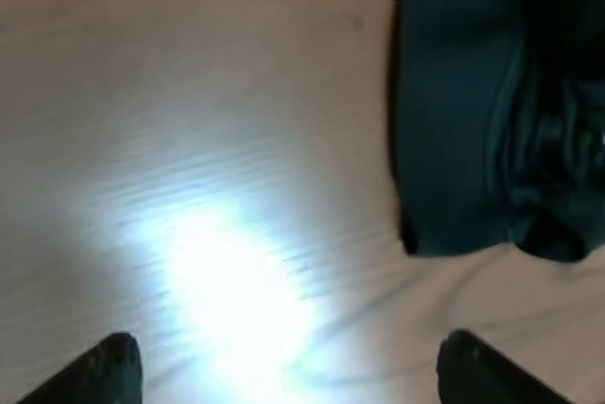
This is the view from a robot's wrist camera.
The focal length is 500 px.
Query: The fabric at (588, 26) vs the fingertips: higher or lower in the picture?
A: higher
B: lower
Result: A
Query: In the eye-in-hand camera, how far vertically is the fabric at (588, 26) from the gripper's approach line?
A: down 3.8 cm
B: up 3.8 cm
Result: B
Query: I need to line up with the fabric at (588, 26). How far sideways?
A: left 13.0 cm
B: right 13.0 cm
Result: B
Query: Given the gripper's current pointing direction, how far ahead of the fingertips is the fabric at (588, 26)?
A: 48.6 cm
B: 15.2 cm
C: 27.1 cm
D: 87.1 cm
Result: B
